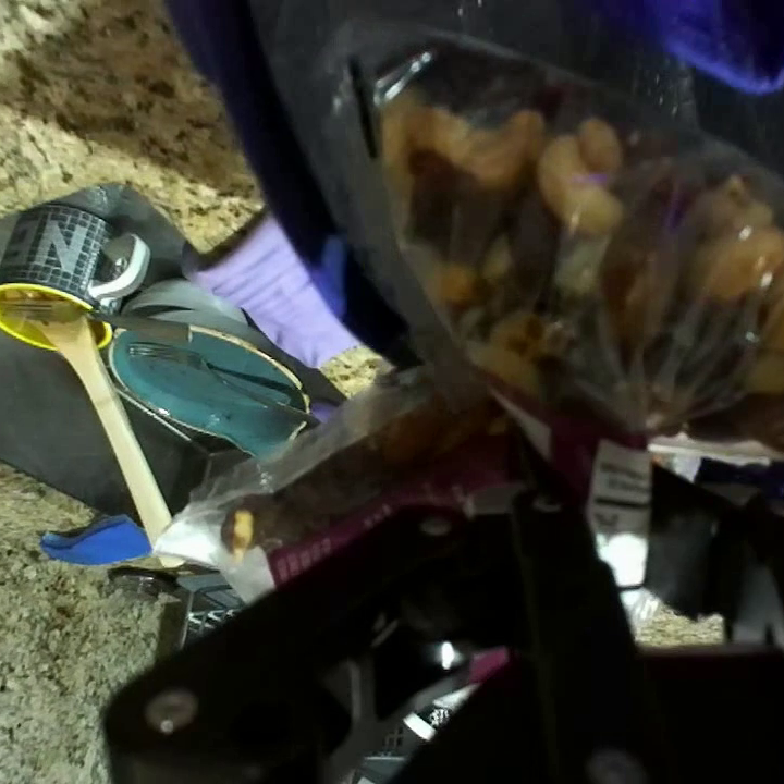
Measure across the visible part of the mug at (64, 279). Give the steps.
Actual size ~ 9.3 cm
Edge pixels: (3, 253), (114, 301)
Size in the image = sqrt((114 - 3)**2 + (301 - 253)**2) = 121 px
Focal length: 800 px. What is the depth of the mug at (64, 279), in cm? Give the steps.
Distance from the camera = focal length * actual size / size in the image = 800 * 9.3 / 121 = 61.5 cm
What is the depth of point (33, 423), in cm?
78.0
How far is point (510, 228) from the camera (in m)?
0.139
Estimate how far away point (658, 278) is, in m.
0.133
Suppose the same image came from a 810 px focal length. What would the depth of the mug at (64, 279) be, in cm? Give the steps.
Distance from the camera = focal length * actual size / size in the image = 810 * 9.3 / 121 = 62.3 cm
